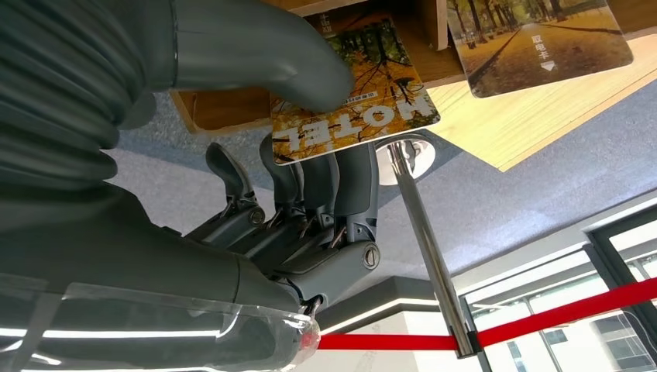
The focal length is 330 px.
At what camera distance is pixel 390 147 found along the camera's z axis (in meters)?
1.422

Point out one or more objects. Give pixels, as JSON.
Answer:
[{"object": "hotel card", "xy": [357, 101]}, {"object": "wooden divider box", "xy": [225, 108]}]
